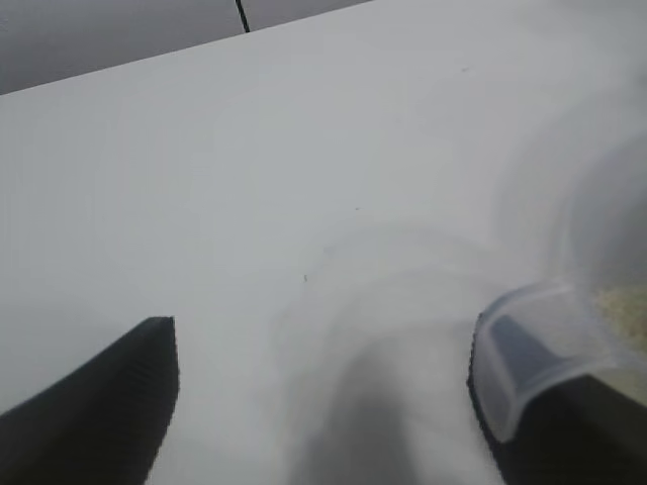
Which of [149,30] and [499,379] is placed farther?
[149,30]

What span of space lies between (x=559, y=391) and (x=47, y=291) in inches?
8.56

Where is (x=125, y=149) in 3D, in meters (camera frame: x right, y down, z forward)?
(-0.116, -0.045, 0.297)

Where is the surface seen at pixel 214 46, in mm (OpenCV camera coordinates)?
(-79, -126, 362)

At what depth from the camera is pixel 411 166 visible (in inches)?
9.62

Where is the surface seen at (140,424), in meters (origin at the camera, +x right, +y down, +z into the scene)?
(-0.037, 0.038, 0.101)

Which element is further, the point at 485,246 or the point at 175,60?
the point at 175,60

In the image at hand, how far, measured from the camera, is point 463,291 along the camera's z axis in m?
0.193

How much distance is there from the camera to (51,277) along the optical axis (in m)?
0.237

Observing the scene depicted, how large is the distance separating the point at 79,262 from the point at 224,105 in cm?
12.3

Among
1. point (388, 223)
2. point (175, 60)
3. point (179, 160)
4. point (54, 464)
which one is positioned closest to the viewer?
point (54, 464)

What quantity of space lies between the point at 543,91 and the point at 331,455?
20.3 cm

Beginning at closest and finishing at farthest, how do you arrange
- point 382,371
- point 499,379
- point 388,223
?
point 499,379 → point 382,371 → point 388,223

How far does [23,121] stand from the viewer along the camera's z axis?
1.115ft

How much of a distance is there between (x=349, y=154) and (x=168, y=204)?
0.092 meters

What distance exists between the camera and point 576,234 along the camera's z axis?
0.202 m

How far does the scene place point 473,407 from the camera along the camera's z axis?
0.534ft

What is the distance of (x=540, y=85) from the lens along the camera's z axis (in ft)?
0.878

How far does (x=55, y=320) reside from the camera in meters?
0.219

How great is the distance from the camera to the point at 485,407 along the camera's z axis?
0.115m

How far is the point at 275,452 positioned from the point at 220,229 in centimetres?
10.6

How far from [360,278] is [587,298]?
0.265 feet

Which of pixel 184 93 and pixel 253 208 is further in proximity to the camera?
pixel 184 93
